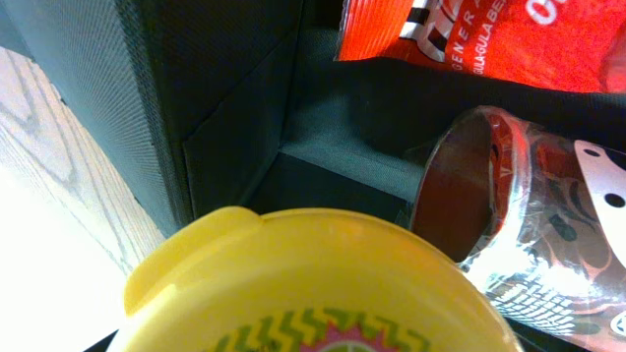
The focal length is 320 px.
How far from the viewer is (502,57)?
0.268 feet

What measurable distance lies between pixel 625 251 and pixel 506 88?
0.209 ft

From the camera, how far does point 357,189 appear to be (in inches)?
6.73

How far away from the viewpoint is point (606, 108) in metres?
0.11

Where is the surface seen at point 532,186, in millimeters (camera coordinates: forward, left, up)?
(74, -51, -2)

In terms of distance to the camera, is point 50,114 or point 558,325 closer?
point 558,325

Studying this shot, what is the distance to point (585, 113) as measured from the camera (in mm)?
111

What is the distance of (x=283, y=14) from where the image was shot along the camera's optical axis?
0.10m

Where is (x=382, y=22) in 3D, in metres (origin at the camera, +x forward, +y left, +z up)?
(0.098, -0.021, 0.048)

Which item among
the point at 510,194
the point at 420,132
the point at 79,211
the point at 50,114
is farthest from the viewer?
the point at 79,211

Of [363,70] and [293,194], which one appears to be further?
[293,194]

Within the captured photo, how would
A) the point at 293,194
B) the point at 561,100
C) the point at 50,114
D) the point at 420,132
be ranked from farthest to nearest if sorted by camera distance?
the point at 50,114
the point at 293,194
the point at 420,132
the point at 561,100

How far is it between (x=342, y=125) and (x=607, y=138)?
9.9cm

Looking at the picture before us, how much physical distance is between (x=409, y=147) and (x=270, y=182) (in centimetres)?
7.1

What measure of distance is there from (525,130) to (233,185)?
0.10 metres

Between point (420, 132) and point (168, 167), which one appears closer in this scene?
point (168, 167)

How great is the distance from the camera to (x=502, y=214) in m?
0.07

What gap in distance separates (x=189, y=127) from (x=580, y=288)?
100 mm

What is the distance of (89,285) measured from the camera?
58.6 centimetres

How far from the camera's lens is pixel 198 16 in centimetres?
6.1

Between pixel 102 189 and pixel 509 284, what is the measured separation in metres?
0.34

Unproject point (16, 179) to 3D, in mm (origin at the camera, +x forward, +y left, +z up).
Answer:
(366, 347, -4)

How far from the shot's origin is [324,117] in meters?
0.15
